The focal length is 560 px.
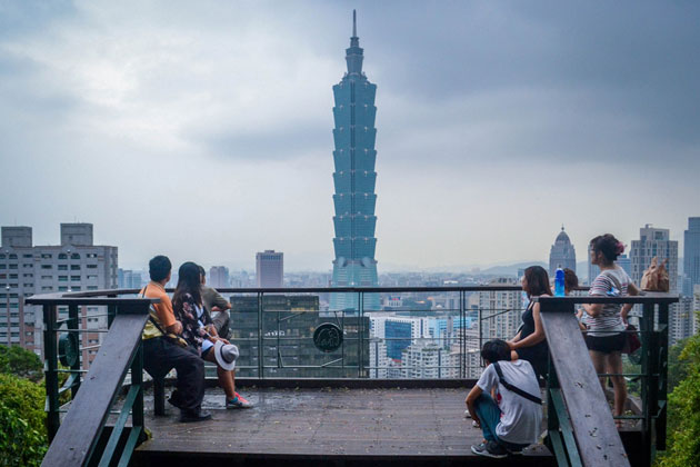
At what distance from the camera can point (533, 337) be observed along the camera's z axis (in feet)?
14.8

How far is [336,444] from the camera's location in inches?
166

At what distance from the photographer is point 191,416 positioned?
488 centimetres

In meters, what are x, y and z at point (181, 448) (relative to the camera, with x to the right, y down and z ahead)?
(-1.22, 1.56, 4.05)

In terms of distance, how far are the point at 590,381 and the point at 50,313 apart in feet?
11.6

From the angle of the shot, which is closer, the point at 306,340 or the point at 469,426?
the point at 469,426

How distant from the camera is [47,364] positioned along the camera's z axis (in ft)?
12.6

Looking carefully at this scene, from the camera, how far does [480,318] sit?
6.69 metres

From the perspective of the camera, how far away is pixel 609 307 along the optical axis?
4355 millimetres

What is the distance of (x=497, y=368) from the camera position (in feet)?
12.8

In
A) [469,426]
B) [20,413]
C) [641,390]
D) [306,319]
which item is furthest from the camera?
[306,319]

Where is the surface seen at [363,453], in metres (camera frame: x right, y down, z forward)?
(0.10, 1.56, 3.98)

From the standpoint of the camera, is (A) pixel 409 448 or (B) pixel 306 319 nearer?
(A) pixel 409 448

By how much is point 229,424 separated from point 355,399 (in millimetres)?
1408

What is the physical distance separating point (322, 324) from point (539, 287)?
9.89 ft

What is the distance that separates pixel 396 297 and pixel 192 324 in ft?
36.8

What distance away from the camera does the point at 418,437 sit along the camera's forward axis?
4.39 meters

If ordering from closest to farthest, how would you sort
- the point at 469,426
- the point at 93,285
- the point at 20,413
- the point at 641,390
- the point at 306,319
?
1. the point at 641,390
2. the point at 469,426
3. the point at 20,413
4. the point at 306,319
5. the point at 93,285

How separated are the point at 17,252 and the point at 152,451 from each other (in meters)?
64.2

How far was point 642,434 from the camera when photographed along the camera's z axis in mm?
3994

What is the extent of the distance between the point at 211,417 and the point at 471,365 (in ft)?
10.2

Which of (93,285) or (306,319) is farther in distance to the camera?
(93,285)

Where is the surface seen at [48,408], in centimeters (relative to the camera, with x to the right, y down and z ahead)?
(-213, 123, 396)
